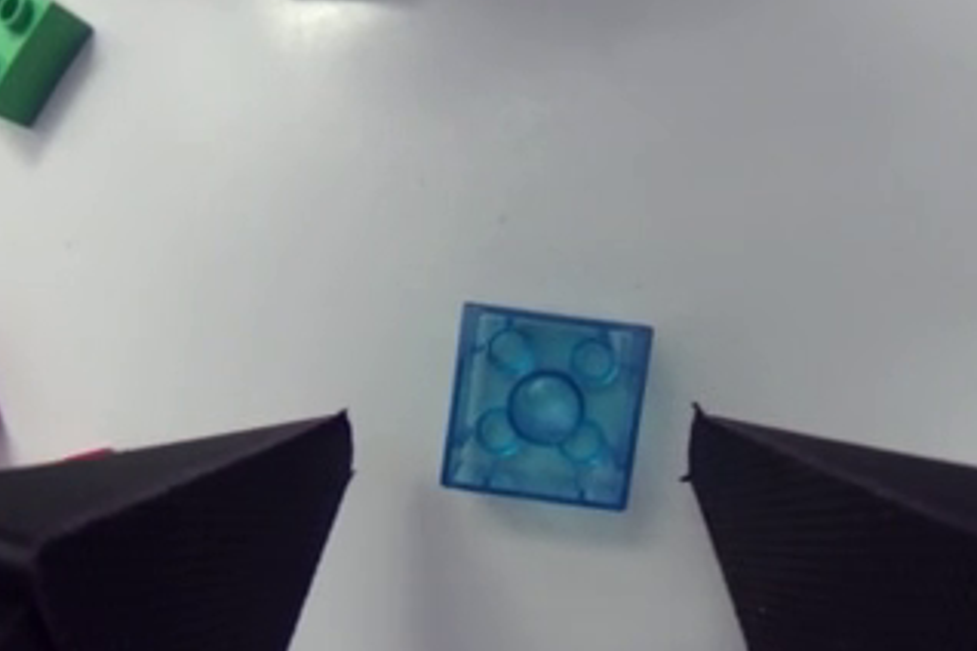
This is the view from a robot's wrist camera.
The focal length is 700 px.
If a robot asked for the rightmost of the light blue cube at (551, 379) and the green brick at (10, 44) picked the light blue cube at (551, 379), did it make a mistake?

No.

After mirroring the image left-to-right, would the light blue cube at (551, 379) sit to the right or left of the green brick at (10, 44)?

Left.

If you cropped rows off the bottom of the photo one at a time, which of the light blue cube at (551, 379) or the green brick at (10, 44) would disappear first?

The light blue cube.

